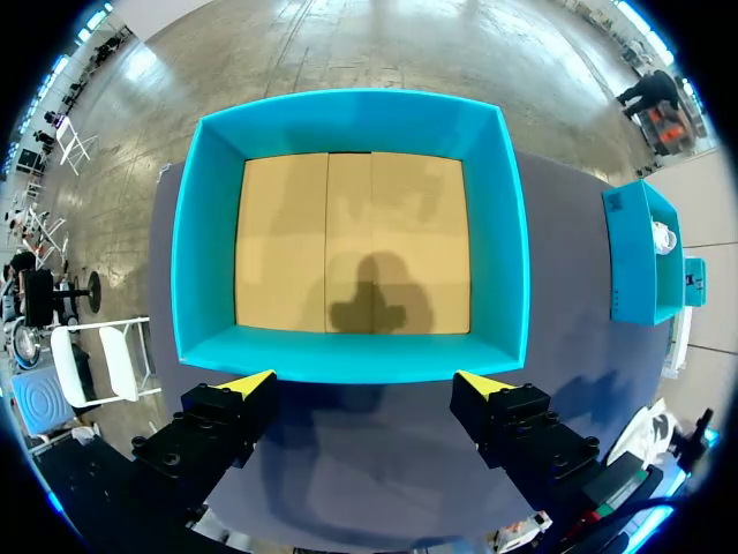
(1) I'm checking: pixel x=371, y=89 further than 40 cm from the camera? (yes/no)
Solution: No
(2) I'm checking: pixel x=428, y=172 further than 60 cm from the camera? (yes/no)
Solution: No
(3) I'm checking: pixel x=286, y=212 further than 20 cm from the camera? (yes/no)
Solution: Yes
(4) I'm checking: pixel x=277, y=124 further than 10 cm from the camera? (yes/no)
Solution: Yes
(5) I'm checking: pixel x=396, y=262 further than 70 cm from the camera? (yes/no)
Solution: No
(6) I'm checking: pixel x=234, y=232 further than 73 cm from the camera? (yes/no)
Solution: No
